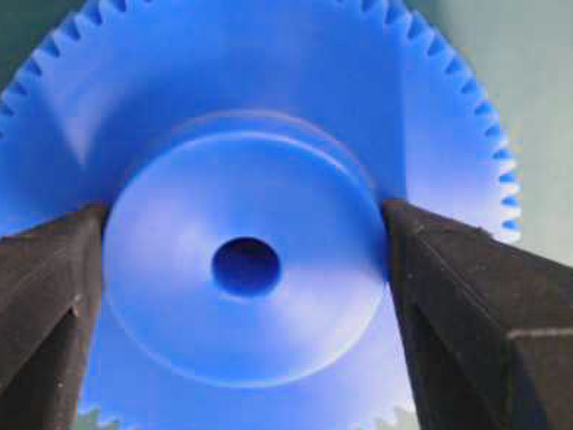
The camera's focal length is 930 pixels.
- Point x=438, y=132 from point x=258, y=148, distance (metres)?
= 0.033
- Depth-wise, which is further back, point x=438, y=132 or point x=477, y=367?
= point x=438, y=132
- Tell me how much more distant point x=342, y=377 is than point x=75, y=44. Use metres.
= 0.024
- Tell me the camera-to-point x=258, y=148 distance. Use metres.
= 0.153
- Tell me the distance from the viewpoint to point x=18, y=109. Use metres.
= 0.160
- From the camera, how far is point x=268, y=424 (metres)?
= 0.184
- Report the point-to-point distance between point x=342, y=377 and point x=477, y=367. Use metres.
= 0.070
